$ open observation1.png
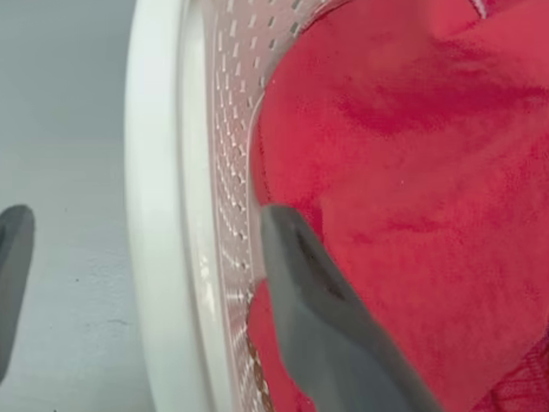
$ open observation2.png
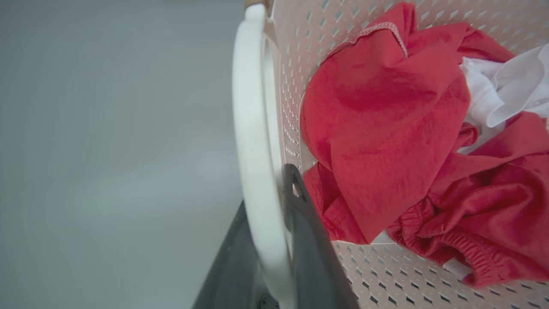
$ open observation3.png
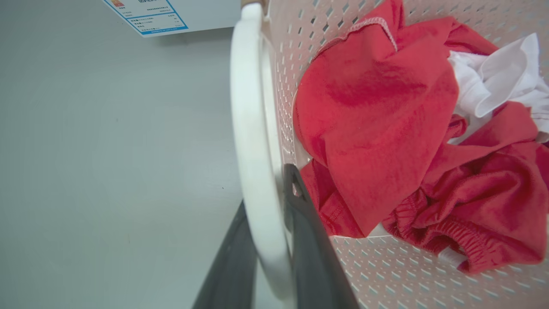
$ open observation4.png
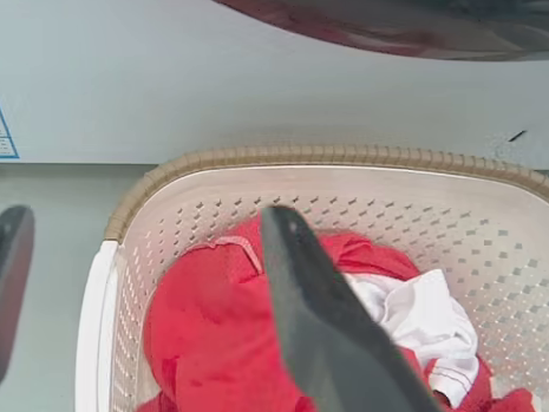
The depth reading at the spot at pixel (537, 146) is 0.484 m.
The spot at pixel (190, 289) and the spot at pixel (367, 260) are 0.127 m apart.
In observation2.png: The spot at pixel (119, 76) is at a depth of 0.359 m.
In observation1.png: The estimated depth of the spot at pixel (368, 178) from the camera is 0.205 m.
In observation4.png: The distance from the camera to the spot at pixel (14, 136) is 0.399 m.
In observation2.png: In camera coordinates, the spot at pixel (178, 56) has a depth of 0.363 m.
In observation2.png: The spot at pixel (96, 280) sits 0.335 m from the camera.
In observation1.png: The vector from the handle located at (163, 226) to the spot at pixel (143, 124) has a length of 0.020 m.
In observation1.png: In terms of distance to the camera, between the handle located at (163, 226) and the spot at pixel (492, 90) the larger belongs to the spot at pixel (492, 90).
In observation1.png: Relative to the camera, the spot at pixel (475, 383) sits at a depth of 0.194 m.
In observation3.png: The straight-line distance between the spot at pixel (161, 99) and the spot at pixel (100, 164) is 0.109 m.
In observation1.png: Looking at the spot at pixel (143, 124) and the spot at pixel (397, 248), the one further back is the spot at pixel (397, 248).
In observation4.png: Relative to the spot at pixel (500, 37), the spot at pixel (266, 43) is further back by 0.043 m.
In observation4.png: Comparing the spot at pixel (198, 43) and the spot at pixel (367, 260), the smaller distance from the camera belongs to the spot at pixel (198, 43).
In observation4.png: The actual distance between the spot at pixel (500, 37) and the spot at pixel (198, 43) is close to 0.147 m.
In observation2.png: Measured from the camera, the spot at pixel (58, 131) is 0.352 m away.
